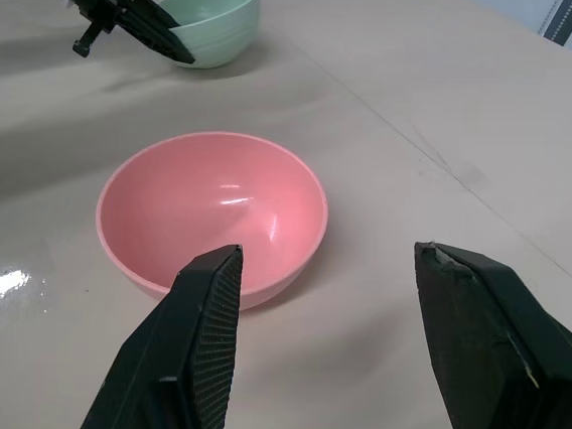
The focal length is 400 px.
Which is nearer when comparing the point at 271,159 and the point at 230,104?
the point at 271,159

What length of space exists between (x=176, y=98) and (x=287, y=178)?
190mm

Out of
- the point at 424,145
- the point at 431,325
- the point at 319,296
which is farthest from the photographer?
the point at 424,145

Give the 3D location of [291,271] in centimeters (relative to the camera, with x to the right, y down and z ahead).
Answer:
(0.3, 3.0, 20.7)

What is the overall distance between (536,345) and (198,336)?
5.2 cm

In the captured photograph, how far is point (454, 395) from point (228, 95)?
377 mm

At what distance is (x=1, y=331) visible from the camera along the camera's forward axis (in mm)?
238

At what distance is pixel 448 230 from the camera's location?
1.019 ft

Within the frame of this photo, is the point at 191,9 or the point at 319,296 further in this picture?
the point at 191,9

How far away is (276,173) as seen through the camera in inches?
10.97

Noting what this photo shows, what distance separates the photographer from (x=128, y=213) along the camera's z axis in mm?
247

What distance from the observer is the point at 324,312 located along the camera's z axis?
253 mm

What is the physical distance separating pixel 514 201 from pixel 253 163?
230mm

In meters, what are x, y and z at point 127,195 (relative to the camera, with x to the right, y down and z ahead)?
(-0.099, -0.012, 0.249)

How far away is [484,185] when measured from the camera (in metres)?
0.350

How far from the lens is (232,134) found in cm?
27.6

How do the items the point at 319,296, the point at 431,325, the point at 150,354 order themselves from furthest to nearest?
the point at 319,296, the point at 431,325, the point at 150,354

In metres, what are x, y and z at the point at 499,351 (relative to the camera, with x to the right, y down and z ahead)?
(0.034, 0.022, 0.061)

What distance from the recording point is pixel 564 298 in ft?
0.901

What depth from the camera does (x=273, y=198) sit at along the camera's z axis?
283mm

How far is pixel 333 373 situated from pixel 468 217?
180 millimetres

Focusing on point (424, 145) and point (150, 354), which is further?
point (424, 145)

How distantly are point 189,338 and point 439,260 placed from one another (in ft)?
0.183
